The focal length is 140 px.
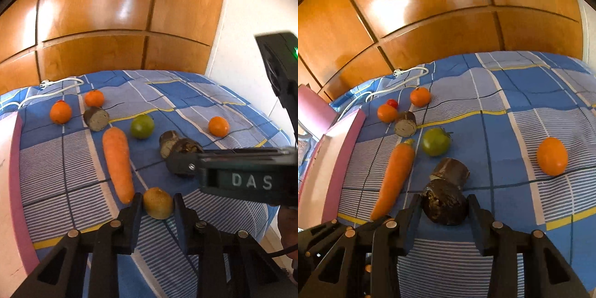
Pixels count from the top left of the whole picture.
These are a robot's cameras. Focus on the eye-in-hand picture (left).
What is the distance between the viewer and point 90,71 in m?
0.40

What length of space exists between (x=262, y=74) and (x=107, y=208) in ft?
2.26

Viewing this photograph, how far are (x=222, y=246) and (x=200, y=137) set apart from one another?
173mm

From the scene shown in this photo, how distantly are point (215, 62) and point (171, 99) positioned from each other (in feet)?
1.78

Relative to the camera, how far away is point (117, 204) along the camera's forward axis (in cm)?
11.9

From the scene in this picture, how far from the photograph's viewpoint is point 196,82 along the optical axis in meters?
0.43

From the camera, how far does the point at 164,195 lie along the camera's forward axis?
0.11m

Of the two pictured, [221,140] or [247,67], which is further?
[247,67]

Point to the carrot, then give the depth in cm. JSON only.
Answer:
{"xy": [118, 164], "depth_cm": 13.3}

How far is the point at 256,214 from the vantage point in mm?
119

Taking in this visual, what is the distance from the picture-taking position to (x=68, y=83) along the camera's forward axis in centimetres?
31.8

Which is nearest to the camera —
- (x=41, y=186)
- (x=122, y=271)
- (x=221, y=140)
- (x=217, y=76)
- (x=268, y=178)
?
(x=268, y=178)

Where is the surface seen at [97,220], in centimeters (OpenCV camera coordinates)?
(-4.6, 6.0, 10.5)

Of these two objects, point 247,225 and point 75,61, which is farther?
point 75,61

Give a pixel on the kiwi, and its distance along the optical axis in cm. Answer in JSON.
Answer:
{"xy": [157, 202], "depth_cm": 10.6}

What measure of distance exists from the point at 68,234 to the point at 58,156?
12.4 cm

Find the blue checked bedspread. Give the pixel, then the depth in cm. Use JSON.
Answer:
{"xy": [204, 96], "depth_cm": 34.9}

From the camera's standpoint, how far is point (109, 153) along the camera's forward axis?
142 millimetres

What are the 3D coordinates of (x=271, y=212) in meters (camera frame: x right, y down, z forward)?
(0.171, 0.086, 0.126)

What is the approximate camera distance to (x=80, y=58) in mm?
352
